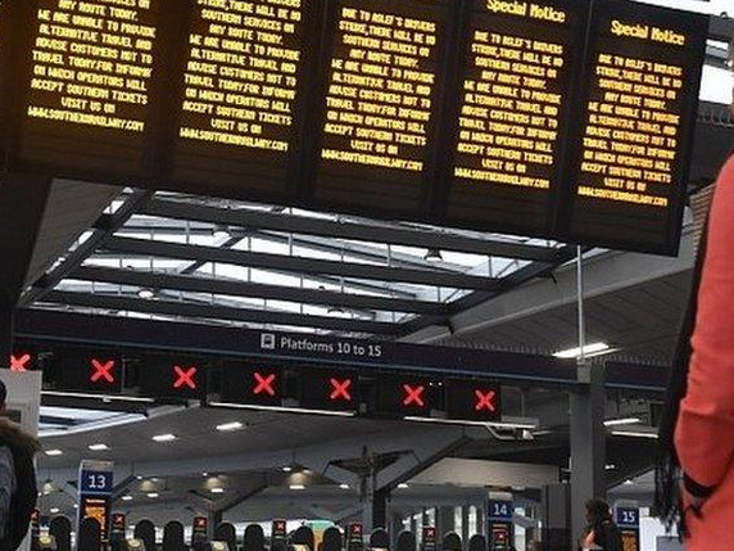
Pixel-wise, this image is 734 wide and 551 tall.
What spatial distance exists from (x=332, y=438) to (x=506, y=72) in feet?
99.4

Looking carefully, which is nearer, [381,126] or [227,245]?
[381,126]

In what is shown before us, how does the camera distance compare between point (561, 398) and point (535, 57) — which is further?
point (561, 398)

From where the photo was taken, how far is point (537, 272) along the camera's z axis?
1001 inches

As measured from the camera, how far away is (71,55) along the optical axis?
25.1ft

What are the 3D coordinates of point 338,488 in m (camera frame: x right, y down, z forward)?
(-1.02, 7.48, 50.61)

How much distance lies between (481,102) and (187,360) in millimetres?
8803

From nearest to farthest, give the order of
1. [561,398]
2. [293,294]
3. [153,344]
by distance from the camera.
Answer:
[153,344]
[293,294]
[561,398]

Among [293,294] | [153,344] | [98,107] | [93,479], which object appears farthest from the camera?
[293,294]

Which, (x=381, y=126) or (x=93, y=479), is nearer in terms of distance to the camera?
(x=381, y=126)

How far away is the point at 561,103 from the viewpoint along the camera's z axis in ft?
28.7

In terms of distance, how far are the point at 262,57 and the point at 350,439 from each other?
2990 centimetres

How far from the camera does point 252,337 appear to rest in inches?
645

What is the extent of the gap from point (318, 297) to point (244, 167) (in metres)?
19.0

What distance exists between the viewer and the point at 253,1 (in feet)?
26.2

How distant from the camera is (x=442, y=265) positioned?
26431 mm

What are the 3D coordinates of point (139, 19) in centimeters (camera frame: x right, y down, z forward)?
(-124, -139, 776)

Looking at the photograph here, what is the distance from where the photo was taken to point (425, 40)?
27.5 feet

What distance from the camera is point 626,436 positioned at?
33231mm

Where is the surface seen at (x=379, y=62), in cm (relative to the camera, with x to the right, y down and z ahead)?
(7, -123, 832)

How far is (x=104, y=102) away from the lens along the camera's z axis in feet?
25.3

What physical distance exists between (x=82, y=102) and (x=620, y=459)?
30.1 meters

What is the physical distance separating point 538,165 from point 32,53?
3060 millimetres
